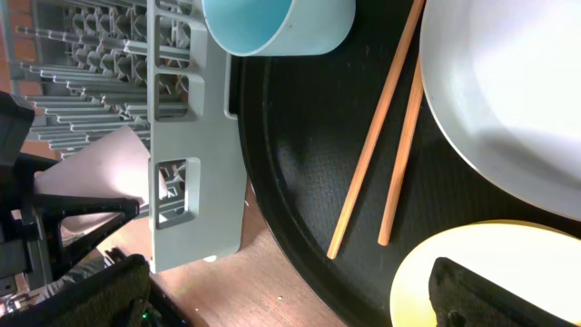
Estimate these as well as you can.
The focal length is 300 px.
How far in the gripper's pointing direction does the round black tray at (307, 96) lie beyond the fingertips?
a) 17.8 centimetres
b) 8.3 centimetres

a

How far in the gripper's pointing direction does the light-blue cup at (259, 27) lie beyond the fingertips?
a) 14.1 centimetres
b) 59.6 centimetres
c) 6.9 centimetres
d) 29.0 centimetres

a

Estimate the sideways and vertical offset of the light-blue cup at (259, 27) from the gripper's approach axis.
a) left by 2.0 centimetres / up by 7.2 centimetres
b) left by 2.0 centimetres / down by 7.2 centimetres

a

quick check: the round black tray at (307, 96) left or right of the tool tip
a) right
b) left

a

